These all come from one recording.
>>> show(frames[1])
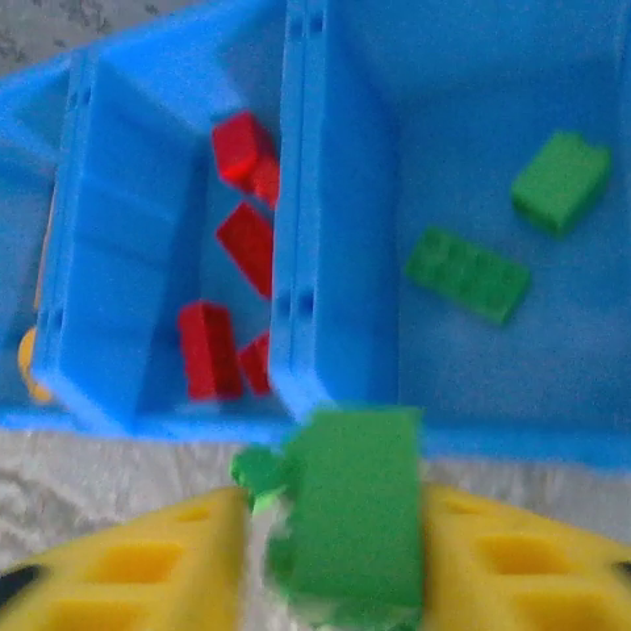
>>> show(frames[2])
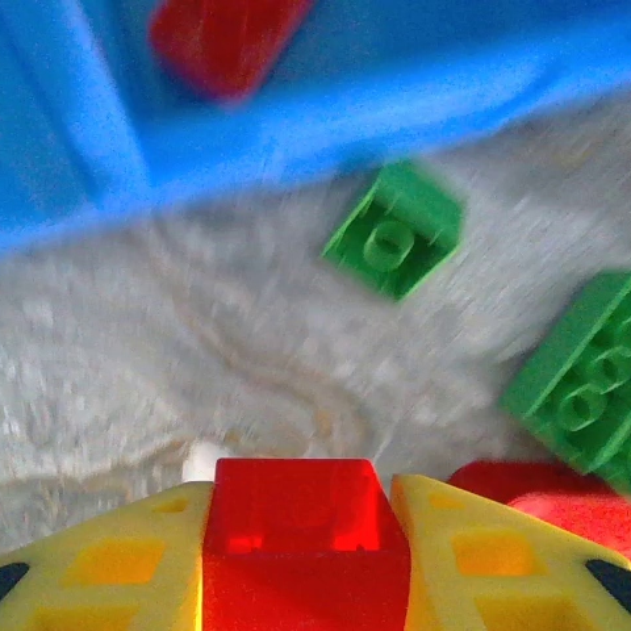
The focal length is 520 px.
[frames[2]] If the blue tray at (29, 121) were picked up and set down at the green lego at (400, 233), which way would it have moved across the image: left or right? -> right
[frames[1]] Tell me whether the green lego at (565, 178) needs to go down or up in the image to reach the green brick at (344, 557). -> down
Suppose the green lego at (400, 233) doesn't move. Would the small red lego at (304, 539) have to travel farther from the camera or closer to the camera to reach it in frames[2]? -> farther
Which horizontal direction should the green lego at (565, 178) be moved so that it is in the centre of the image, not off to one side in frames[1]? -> left
